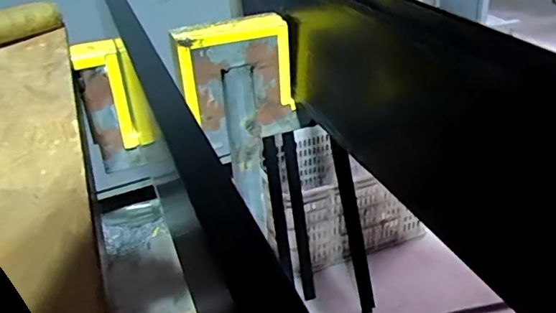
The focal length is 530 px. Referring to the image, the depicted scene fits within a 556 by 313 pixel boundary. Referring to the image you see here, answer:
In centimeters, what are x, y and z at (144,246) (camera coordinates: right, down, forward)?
(-43.5, 29.4, 172.6)

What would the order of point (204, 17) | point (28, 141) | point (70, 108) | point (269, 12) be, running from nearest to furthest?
1. point (28, 141)
2. point (70, 108)
3. point (269, 12)
4. point (204, 17)

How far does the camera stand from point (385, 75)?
0.606 m

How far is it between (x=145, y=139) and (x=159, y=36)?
1026 millimetres

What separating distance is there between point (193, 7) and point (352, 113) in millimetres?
1073

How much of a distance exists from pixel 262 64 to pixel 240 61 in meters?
0.026

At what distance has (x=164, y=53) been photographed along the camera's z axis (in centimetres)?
160.1

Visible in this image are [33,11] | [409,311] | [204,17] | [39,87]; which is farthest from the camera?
[204,17]

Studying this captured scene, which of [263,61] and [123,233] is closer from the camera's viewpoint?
[263,61]

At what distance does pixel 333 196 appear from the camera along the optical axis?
4.812 ft

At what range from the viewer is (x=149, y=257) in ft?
5.427

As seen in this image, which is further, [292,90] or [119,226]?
[119,226]

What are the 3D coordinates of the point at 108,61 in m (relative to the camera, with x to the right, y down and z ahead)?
(-0.170, -0.096, 0.531)

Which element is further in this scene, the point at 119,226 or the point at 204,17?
the point at 119,226

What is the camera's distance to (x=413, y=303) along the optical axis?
142.0 cm

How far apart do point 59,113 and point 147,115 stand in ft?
0.659

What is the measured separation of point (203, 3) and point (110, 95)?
3.519 ft

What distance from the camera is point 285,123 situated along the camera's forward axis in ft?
2.098

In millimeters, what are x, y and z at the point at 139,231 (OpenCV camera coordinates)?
(-472, 255, 1795)

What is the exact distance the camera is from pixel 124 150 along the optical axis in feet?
1.917

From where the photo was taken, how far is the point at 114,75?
1.777 feet

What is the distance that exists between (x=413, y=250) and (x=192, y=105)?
1212 millimetres

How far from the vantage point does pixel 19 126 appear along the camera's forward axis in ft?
1.204
